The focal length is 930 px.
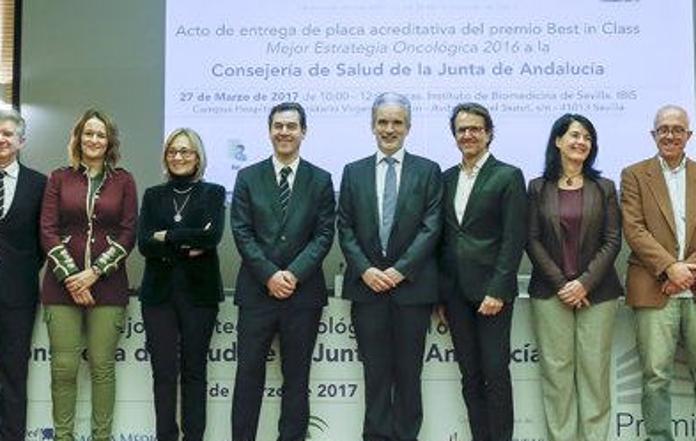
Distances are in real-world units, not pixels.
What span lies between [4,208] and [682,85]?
3.67 m

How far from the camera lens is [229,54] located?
5.41 meters

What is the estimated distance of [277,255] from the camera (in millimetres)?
3820

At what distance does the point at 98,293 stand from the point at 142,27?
2199mm

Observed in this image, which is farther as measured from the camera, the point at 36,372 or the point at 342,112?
the point at 342,112

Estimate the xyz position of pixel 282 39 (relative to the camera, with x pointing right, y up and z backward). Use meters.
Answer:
(-0.38, 1.05, -5.39)

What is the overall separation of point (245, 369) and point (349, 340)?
45 cm

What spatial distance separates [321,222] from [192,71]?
1.97 m

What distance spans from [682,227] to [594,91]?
1.74 m

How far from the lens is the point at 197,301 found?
3800 mm

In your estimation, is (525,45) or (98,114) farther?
(525,45)

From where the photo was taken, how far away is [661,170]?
3736mm

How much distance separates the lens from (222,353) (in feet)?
13.1

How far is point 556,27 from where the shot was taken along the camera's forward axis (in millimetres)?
5278

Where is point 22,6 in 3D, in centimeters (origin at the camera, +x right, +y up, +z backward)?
(-192, 127, -560)

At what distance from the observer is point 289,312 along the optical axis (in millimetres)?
3795

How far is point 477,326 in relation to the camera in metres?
3.73

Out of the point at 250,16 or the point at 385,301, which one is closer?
the point at 385,301

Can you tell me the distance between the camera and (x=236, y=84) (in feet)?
17.7

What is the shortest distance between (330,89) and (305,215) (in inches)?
67.2

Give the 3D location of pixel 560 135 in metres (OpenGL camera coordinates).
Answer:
(0.87, 0.35, -3.76)
